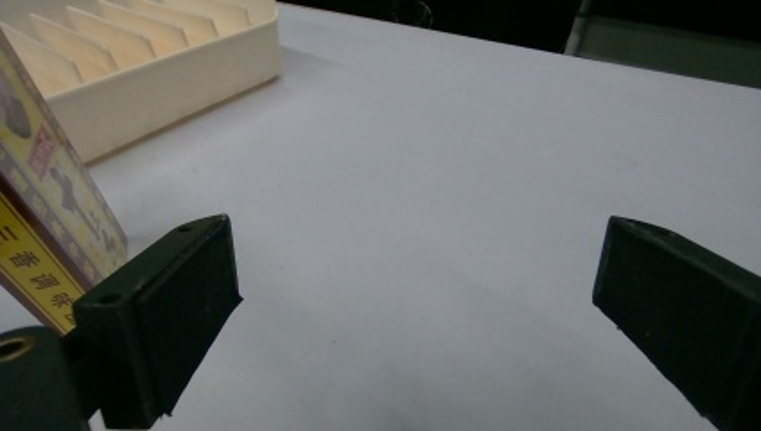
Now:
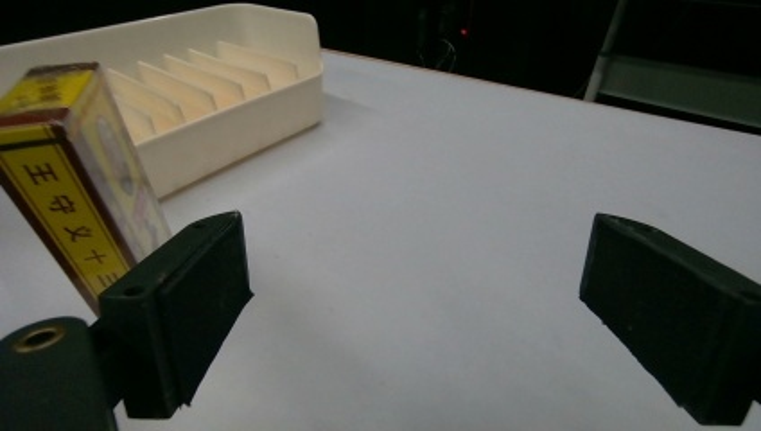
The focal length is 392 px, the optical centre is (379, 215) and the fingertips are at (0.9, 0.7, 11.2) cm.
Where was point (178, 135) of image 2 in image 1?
[110, 85]
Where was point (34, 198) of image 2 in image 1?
out of view
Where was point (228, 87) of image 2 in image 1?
[169, 32]
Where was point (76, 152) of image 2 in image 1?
out of view
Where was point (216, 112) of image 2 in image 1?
[154, 59]
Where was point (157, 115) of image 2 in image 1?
[83, 62]
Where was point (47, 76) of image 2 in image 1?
out of view
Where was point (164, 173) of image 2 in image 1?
[97, 129]
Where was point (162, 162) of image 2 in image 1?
[93, 116]
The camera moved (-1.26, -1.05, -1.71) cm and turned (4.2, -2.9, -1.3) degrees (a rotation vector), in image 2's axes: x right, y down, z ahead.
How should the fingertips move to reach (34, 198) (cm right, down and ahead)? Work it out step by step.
In image 1: out of view, so can't triangulate
Depth ≈ 11.9 cm
Right of the camera = (x - centre x) * depth / focal length = (34 - 379) * 11.9 / 392 = -10.5 cm
Down from the camera = (y - centre y) * depth / focal length = (198 - 215) * 11.9 / 392 = -0.5 cm
Offset = (right, down, depth) - fingertips = (-10.5, -0.5, 11.9) - (0.9, 0.7, 11.2) = (-11.4, -1.2, 0.7) cm
Between the fingers? no
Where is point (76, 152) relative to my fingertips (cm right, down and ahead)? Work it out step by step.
In image 1: out of view, so can't triangulate
Depth ≈ 11.6 cm
Right of the camera = (x - centre x) * depth / focal length = (76 - 379) * 11.6 / 392 = -9.0 cm
Down from the camera = (y - centre y) * depth / focal length = (152 - 215) * 11.6 / 392 = -1.9 cm
Offset = (right, down, depth) - fingertips = (-9.0, -1.9, 11.6) - (0.9, 0.7, 11.2) = (-9.9, -2.6, 0.4) cm
Between the fingers? no
